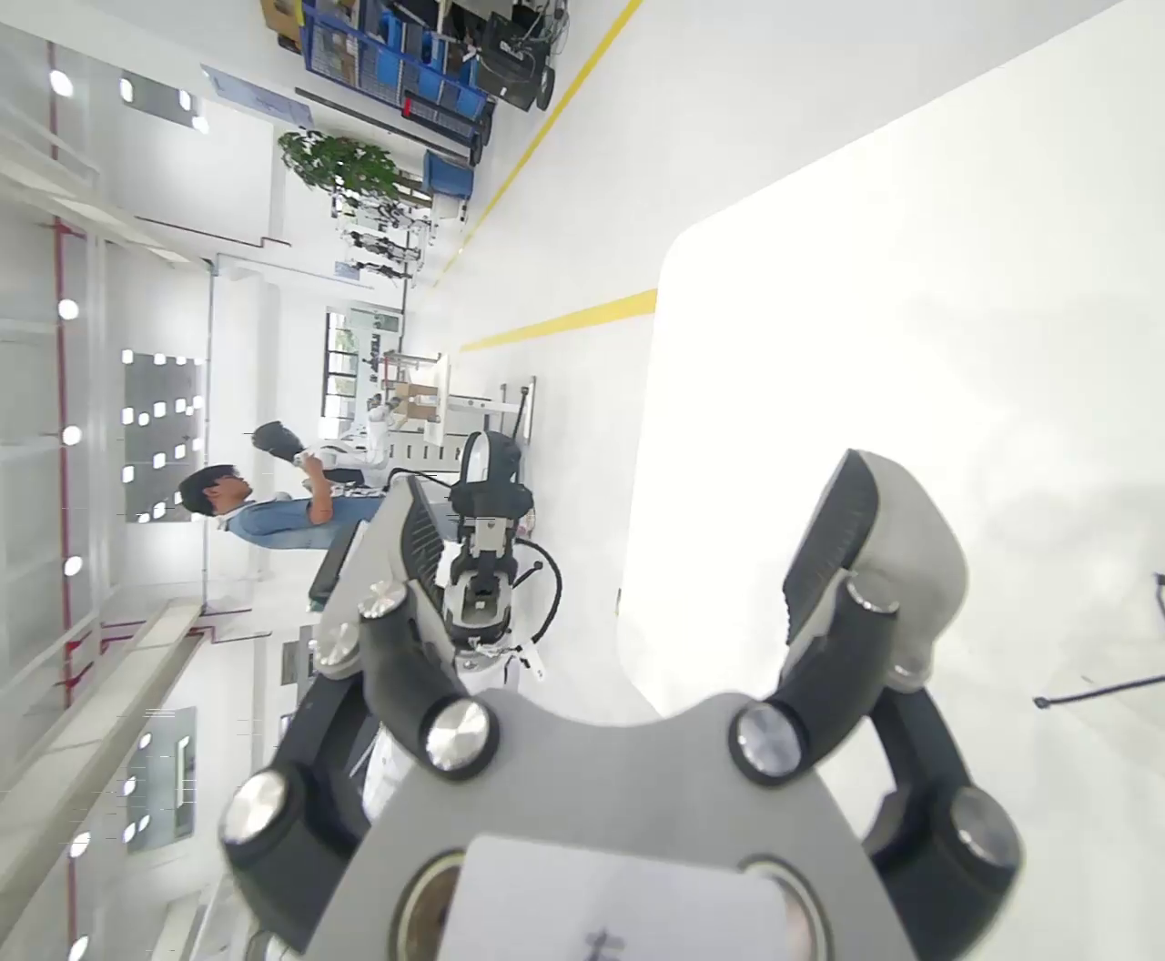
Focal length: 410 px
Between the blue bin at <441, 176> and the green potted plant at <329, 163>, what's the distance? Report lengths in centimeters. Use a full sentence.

The distance from the blue bin at <441, 176> to the green potted plant at <329, 163> is 113.5 cm.

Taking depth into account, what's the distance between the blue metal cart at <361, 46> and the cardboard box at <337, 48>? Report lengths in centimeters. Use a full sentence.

In the real scene, the blue metal cart at <361, 46> and the cardboard box at <337, 48> are separated by 23.0 cm, point to point.

